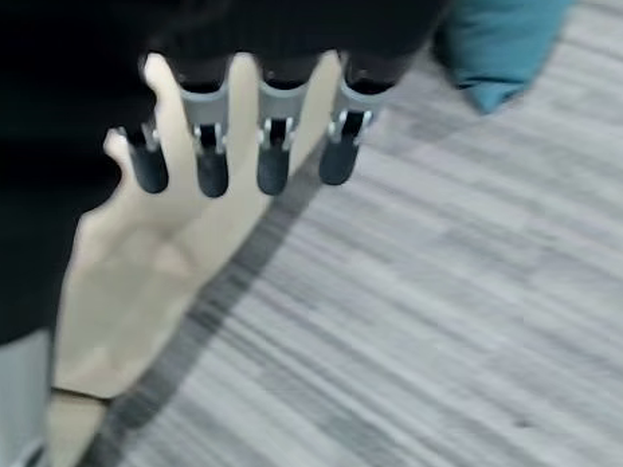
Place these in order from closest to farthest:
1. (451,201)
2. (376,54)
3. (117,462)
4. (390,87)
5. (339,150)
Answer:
(376,54) → (390,87) → (339,150) → (117,462) → (451,201)

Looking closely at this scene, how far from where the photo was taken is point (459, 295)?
0.622m

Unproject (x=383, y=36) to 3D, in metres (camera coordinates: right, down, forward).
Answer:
(0.013, -0.036, 0.084)

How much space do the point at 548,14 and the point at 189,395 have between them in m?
0.735

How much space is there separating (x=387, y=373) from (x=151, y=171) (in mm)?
496

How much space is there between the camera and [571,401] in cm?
55.6

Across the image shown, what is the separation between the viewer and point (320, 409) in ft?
1.808

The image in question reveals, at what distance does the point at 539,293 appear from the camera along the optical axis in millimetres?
621

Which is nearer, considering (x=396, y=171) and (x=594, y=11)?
(x=396, y=171)

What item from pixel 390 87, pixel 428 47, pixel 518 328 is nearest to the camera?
pixel 390 87

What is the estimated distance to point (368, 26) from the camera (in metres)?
0.081

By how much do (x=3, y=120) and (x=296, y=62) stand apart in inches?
3.52

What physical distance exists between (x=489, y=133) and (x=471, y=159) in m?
0.058

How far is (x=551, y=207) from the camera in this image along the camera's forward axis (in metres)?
0.681

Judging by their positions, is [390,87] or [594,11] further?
[594,11]

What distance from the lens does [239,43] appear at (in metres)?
0.079

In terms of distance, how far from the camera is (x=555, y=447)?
53.2 cm

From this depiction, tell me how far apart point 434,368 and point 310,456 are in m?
0.197

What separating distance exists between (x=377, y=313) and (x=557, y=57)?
1.814 ft

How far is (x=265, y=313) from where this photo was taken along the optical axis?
2.015ft

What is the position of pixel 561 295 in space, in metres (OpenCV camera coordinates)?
(0.328, 0.085, 0.619)

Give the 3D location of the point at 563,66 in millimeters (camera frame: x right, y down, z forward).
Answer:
(411, -276, 799)

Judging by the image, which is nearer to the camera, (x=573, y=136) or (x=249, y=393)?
(x=249, y=393)
